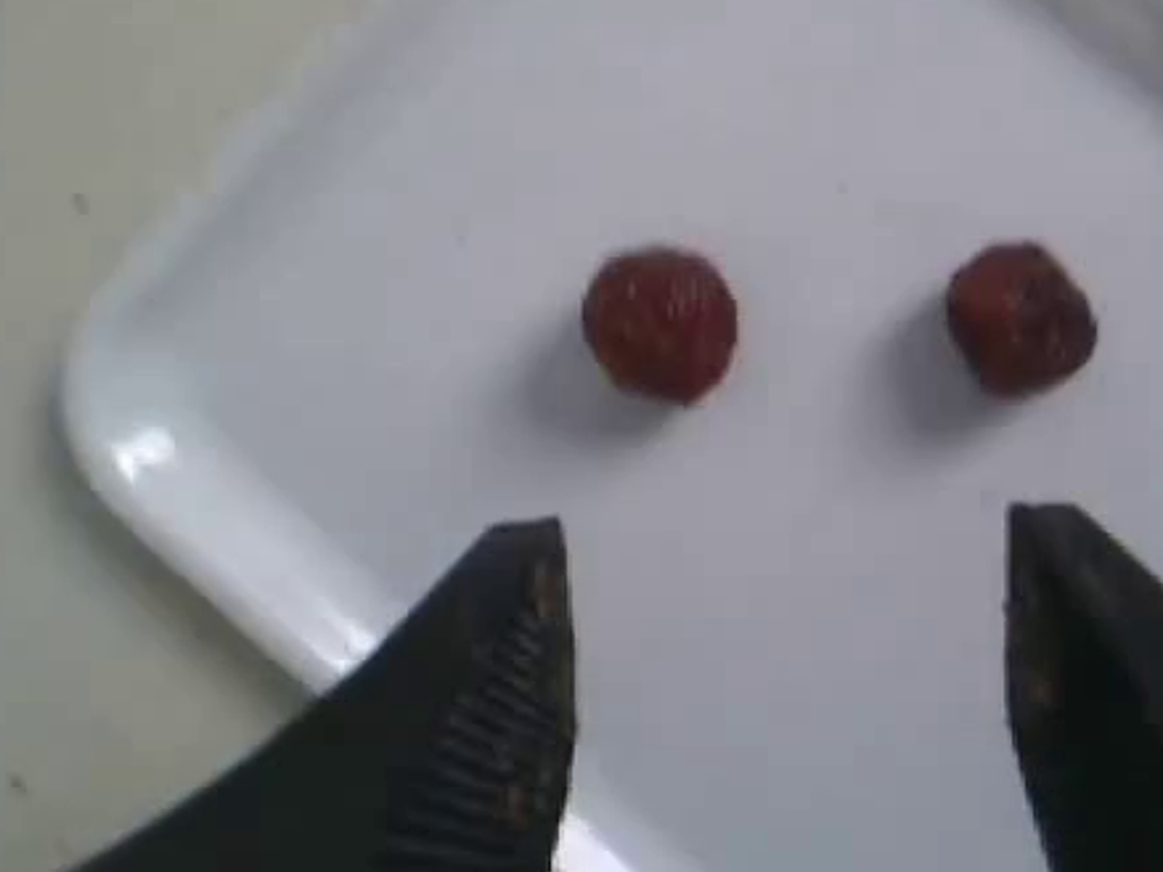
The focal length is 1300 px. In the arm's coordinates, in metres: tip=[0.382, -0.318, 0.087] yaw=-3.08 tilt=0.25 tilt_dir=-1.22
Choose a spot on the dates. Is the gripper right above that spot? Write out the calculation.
Dates: pixel (663, 324)
Spot straight below the gripper: (818, 371)
Error right in the image ≈ -0.024 m
Error up in the image ≈ 0.011 m
Image right, in the arm's axes = (cos(yaw), sin(yaw)) = (cos(-3.08), sin(-3.08)) = (-0.998, -0.062)
Image up, in the arm's axes = (-sin(yaw), cos(yaw)) = (0.062, -0.998)
Move = error right × image right + error up × image up = -0.024 × (-0.998, -0.062) + 0.011 × (0.062, -0.998) = (0.025, -0.009) m
Goal = tip + move = (0.382, -0.318) + (0.025, -0.009) = (0.407, -0.327) m
Length of the move = √(0.025² + (-0.009)²) = 0.027 m
Lined up (within 0.02 m)? 0.027 ≥ 0.02, so no
